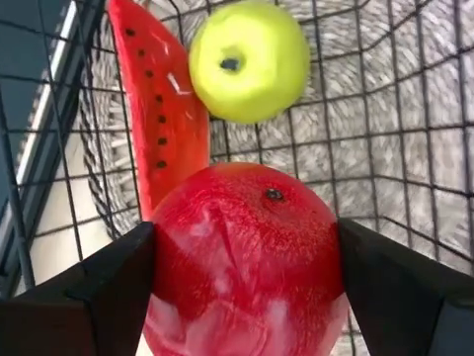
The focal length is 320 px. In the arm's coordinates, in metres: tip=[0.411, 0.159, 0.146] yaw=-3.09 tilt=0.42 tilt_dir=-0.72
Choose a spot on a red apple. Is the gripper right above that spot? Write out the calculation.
Red apple: pixel (241, 259)
Where the gripper would land: (242, 236)
Error right in the picture: about 0.004 m
Error up in the picture: about -0.002 m
Picture right, in the arm's axes = (cos(yaw), sin(yaw)) = (cos(-3.09), sin(-3.09)) = (-0.999, -0.052)
Picture up, in the arm's axes = (-sin(yaw), cos(yaw)) = (0.052, -0.999)
Move = error right * picture right + error up * picture up = 0.004 * (-0.999, -0.052) + (-0.002) * (0.052, -0.999) = (-0.004, 0.002) m
New position = tip + move = (0.411, 0.159) + (-0.004, 0.002) = (0.407, 0.161) m
Length of the move = sqrt((-0.004)^2 + 0.002^2) = 0.004 m
Lined up (within 0.02 m)? 0.004 < 0.02, so yes
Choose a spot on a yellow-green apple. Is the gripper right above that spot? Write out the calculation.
Yellow-green apple: pixel (250, 60)
Where the gripper would land: (242, 236)
Error right in the picture: about -0.012 m, ignoring height (the point only appears right of the landing spot because of the viewpoint)
Error up in the picture: about 0.081 m
Picture right, in the arm's axes = (cos(yaw), sin(yaw)) = (cos(-3.09), sin(-3.09)) = (-0.999, -0.052)
Picture up, in the arm's axes = (-sin(yaw), cos(yaw)) = (0.052, -0.999)
Move = error right * picture right + error up * picture up = -0.012 * (-0.999, -0.052) + 0.081 * (0.052, -0.999) = (0.016, -0.080) m
New position = tip + move = (0.411, 0.159) + (0.016, -0.080) = (0.427, 0.079) m
Length of the move = sqrt(0.016^2 + (-0.080)^2) = 0.082 m
Lined up (within 0.02 m)? 0.082 >= 0.02, so no
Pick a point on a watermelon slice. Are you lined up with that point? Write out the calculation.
Watermelon slice: pixel (157, 109)
Where the gripper would land: (242, 236)
Error right in the picture: about -0.074 m
Error up in the picture: about 0.059 m
Picture right, in the arm's axes = (cos(yaw), sin(yaw)) = (cos(-3.09), sin(-3.09)) = (-0.999, -0.052)
Picture up, in the arm's axes = (-sin(yaw), cos(yaw)) = (0.052, -0.999)
Move = error right * picture right + error up * picture up = -0.074 * (-0.999, -0.052) + 0.059 * (0.052, -0.999) = (0.077, -0.055) m
New position = tip + move = (0.411, 0.159) + (0.077, -0.055) = (0.488, 0.104) m
Length of the move = sqrt(0.077^2 + (-0.055)^2) = 0.095 m
Lined up (within 0.02 m)? 0.095 >= 0.02, so no
